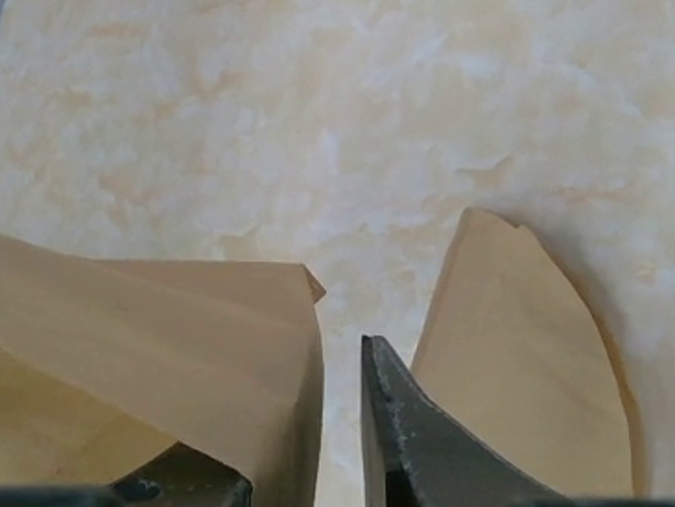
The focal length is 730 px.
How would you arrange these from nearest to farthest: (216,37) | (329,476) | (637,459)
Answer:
(637,459)
(329,476)
(216,37)

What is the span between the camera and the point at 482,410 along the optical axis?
11.94 inches

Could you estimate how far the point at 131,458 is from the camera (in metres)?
0.14

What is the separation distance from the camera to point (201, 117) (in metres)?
0.45

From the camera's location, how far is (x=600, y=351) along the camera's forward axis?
271 mm

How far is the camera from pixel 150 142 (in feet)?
1.54

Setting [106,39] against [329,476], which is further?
[106,39]

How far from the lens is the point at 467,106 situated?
1.136 feet

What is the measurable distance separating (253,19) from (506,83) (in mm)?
176

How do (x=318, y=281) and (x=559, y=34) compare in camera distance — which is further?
(x=318, y=281)

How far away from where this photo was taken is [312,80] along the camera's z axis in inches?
15.87

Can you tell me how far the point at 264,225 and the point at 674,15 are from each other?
22.6 cm

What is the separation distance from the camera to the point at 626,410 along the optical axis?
268mm

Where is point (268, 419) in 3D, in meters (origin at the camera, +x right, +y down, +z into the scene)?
(-0.009, 0.023, 0.099)

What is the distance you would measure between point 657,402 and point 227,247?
9.45 inches

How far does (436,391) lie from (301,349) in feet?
0.67

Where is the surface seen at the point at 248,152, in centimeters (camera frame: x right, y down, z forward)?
(-5.1, -5.9, 42.0)

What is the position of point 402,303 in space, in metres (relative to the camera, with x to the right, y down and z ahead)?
(0.031, 0.024, 0.346)

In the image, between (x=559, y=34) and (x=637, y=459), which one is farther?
(x=559, y=34)

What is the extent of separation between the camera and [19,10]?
23.17 inches

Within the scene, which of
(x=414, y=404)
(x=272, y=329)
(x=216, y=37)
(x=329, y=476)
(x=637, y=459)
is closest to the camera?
(x=414, y=404)

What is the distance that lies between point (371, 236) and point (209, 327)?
0.24 m

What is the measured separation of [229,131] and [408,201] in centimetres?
13.3
